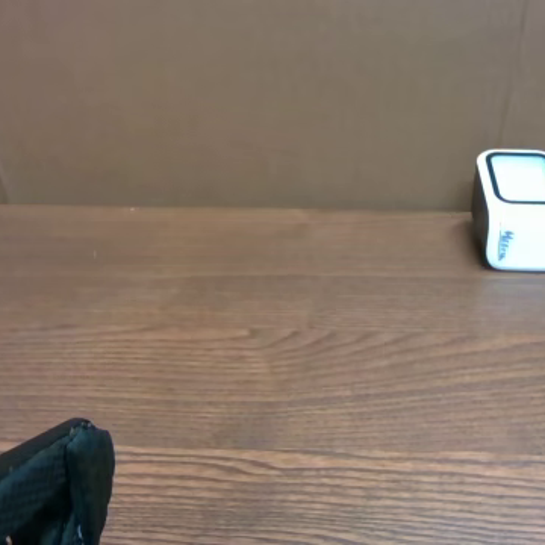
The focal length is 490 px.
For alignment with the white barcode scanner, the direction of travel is right.
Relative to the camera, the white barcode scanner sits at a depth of 19in.
